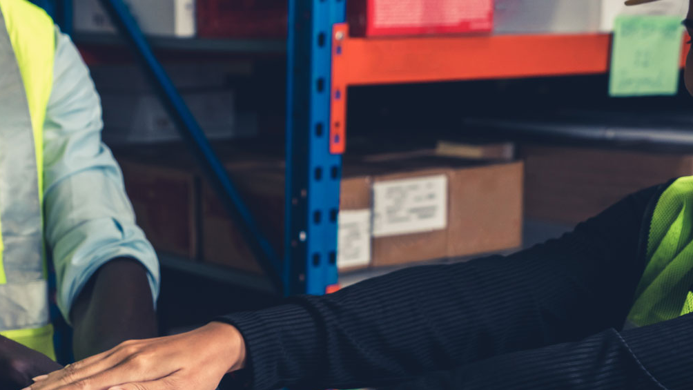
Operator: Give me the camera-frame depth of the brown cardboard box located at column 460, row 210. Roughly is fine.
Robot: 189 cm
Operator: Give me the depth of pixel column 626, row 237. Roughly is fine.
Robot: 149 cm
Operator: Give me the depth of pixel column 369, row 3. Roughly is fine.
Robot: 163 cm
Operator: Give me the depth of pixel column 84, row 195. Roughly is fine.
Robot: 157 cm
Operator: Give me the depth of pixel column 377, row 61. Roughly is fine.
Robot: 166 cm
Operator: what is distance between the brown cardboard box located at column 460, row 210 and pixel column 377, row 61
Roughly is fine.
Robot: 31 cm
